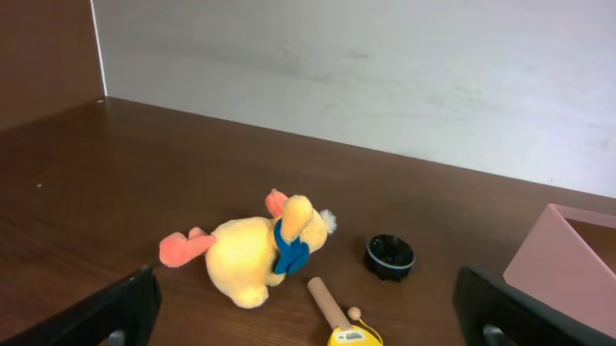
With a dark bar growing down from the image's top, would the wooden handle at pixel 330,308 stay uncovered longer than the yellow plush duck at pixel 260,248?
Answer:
yes
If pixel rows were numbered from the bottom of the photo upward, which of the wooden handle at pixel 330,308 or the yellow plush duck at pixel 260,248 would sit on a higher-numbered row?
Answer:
the yellow plush duck
